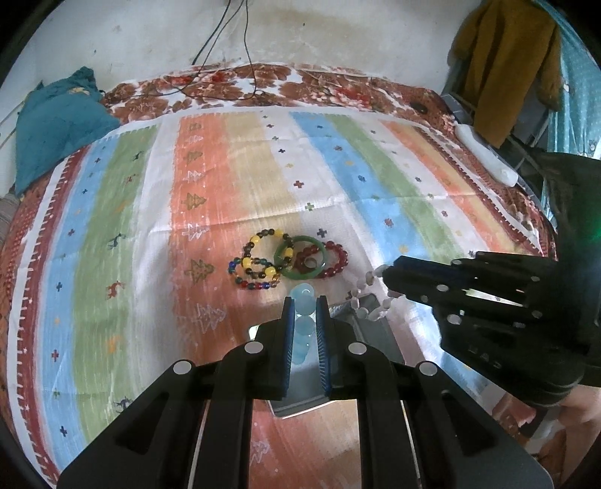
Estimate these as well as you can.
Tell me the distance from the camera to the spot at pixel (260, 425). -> 19.2 cm
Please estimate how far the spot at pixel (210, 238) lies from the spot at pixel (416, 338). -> 32.3 cm
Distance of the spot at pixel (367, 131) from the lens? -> 63.1 cm
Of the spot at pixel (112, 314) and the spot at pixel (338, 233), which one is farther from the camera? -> the spot at pixel (338, 233)
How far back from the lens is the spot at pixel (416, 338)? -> 27.1 cm
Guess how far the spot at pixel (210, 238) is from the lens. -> 31.8 cm
